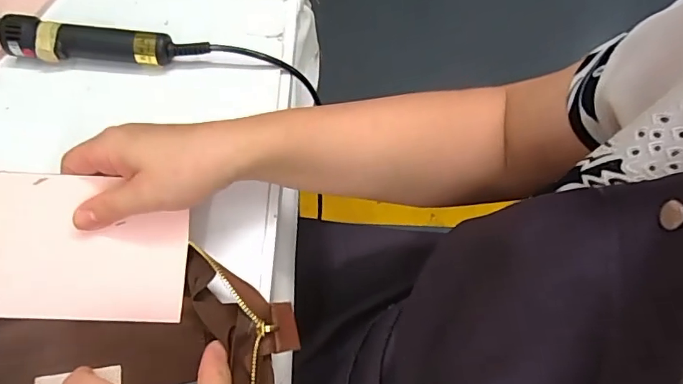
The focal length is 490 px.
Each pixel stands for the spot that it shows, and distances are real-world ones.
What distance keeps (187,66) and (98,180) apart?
167 millimetres

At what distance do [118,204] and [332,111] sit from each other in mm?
163

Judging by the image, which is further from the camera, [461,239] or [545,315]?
[461,239]

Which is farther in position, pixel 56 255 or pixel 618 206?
pixel 56 255

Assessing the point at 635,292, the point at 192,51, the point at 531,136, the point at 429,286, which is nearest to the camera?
the point at 635,292

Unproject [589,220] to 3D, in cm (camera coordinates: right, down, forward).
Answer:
(11.2, 1.3, 24.6)

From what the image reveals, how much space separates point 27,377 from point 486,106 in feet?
1.232

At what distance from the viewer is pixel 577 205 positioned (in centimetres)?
25.4

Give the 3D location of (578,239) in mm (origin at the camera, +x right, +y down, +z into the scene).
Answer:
(108, 22, 248)

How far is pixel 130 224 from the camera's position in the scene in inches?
13.06

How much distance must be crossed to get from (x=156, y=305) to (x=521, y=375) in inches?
9.25

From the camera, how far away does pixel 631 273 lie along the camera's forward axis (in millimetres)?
223

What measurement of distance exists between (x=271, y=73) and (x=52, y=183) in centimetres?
22.4

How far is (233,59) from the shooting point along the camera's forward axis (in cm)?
45.3

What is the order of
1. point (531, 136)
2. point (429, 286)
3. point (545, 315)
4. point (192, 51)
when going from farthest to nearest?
point (192, 51), point (531, 136), point (429, 286), point (545, 315)

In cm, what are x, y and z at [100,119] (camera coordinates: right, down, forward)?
(-23.0, -6.9, 43.9)

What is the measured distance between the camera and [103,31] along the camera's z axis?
0.431 metres

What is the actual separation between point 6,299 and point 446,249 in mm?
301

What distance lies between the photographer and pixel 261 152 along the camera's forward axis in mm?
324

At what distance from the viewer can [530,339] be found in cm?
25.0

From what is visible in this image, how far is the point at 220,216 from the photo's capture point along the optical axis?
0.380 m

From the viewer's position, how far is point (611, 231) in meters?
0.236

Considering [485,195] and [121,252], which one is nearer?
[121,252]
